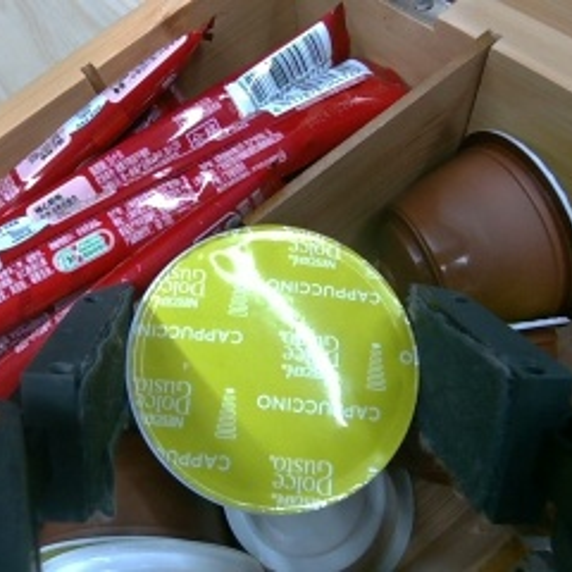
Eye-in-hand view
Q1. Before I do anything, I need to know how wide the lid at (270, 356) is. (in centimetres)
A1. It's about 4.5 centimetres across.

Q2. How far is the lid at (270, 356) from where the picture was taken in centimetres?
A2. Around 8.1 centimetres.

